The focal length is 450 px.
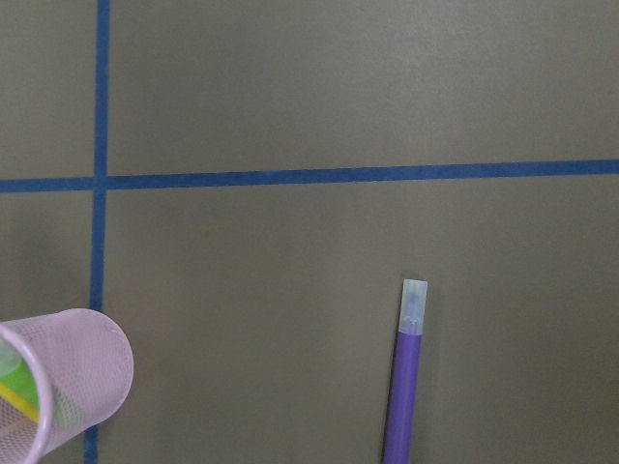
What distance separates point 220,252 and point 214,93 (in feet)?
0.383

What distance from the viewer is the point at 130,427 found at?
31.3cm

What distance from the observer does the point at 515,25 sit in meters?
0.312

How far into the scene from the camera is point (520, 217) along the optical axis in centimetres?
30.2

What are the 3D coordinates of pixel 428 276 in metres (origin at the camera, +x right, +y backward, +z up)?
(0.081, -0.304, -0.032)

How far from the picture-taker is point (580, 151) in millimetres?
302

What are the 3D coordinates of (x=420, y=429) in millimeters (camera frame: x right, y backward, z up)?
(74, -297, -133)

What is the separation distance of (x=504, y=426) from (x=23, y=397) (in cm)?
29.3

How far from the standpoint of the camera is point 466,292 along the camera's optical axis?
30.1 cm

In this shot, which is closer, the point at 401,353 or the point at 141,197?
the point at 401,353

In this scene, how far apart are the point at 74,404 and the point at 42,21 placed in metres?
0.285

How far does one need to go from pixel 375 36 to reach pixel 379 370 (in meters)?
0.235

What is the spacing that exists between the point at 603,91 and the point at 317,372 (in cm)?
27.5

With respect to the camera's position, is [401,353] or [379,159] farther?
[379,159]

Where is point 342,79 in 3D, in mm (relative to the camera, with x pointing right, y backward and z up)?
(24, -319, 108)

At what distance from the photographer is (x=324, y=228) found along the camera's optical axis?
31.2 cm

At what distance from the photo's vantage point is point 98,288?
12.67 inches

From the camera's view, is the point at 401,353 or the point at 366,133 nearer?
the point at 401,353

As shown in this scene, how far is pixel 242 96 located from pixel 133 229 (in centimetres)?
12.5

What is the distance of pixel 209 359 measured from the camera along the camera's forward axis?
12.29 inches

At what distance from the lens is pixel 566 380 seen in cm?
29.3
